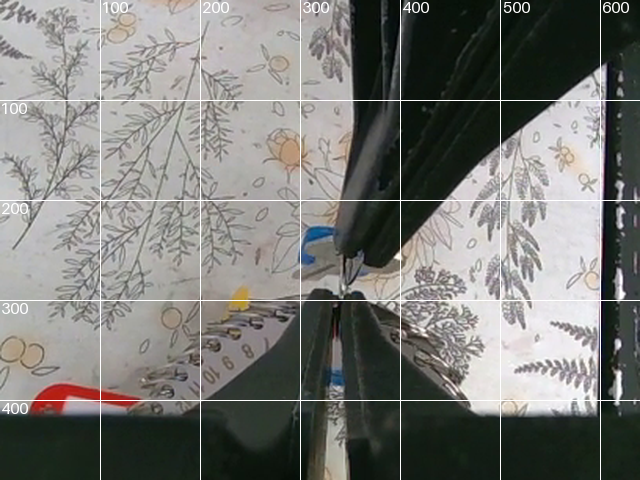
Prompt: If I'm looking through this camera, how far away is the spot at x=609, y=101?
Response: Roughly 30.9 cm

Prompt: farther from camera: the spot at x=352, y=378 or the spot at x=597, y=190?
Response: The spot at x=597, y=190

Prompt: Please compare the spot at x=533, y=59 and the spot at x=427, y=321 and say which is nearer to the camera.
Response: The spot at x=533, y=59

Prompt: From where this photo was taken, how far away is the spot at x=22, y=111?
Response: Roughly 26.7 cm

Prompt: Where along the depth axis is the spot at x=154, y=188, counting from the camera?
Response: Roughly 26.1 cm

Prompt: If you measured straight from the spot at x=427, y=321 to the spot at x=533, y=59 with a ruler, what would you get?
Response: Roughly 17.5 cm

